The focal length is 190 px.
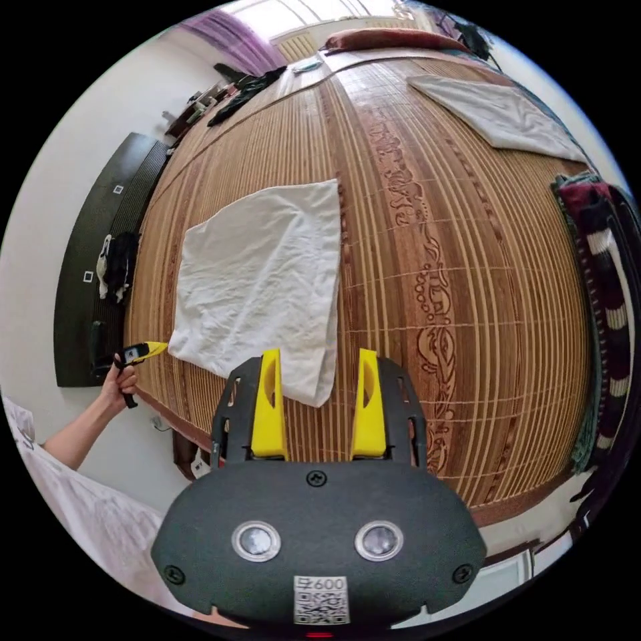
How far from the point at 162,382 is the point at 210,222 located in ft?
1.580

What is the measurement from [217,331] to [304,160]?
0.356 m

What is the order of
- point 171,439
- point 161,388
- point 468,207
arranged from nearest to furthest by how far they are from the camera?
point 468,207 → point 161,388 → point 171,439

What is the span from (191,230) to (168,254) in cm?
16.5

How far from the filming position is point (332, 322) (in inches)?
8.82

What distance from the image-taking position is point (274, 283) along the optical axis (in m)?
0.268

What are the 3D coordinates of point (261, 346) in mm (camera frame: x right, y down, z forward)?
(-88, 25, 267)

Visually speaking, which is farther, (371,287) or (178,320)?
(178,320)

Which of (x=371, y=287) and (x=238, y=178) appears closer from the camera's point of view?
(x=371, y=287)

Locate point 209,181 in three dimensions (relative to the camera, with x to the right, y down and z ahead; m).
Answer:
(-0.329, -0.435, 0.391)

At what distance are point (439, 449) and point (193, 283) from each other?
524mm

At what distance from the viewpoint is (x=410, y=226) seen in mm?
186

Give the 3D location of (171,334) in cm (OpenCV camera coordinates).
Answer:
(-39.9, 1.4, 40.6)

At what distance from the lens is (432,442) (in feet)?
0.552

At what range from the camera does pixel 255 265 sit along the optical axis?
286mm

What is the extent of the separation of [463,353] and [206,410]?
463 mm

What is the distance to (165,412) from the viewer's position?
435mm

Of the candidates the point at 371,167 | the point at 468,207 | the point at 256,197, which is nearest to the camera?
the point at 468,207

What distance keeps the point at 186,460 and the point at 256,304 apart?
1958mm

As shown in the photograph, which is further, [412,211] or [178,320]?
[178,320]

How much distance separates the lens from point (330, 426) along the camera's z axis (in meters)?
0.227

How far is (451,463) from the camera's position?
6.07 inches

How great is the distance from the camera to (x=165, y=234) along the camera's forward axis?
19.34 inches
